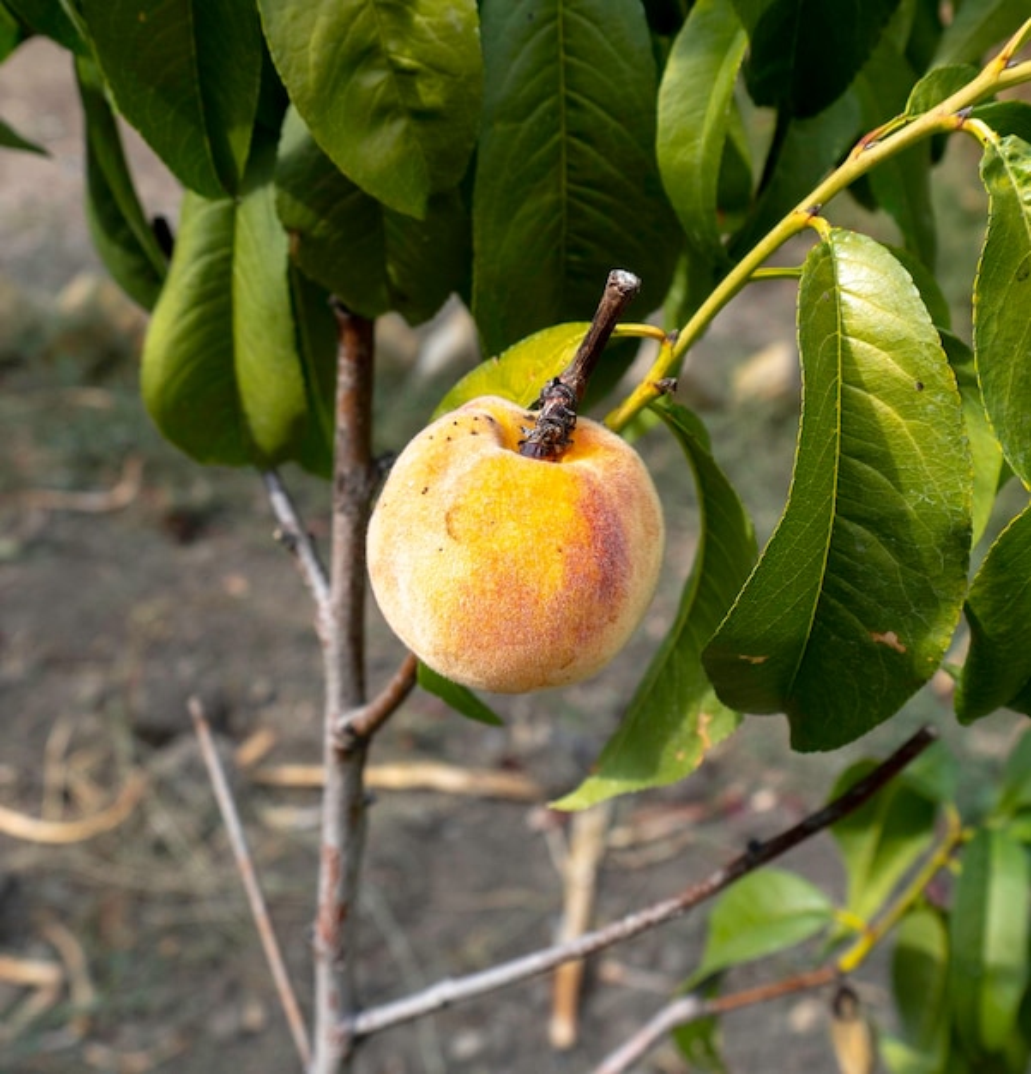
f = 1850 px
I'm trying to figure out if the ripe peach at column 513, row 551 or the thin branch at column 637, row 918 is closer to the camera. Which?
A: the ripe peach
B: the thin branch
A: the ripe peach
Estimate the ripe peach at column 513, row 551's real width, not how big it looks in the image.
A: 11.3 cm
B: 5.7 cm
B: 5.7 cm
open gripper how much for the thin branch at column 637, row 918 in cm?
0.5 cm
Work out how far the elongated leaf at column 858, row 513 is from the camera's viewpoint.
A: 35.5 cm
B: 61.8 cm
A: 35.5 cm
Tell me the actual length of the thin branch at column 637, row 918.
A: 17.1 cm
B: 8.8 cm
C: 4.5 cm
D: 33.3 cm
A: 17.1 cm
